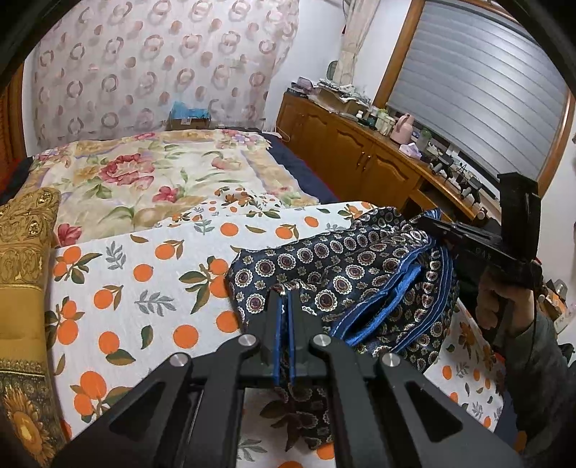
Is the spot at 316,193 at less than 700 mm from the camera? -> no
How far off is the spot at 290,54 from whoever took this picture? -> around 153.5 cm
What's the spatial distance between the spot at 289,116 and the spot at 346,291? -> around 208.2 cm
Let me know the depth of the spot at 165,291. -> around 17.2 cm
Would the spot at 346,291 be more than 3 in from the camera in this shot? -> yes
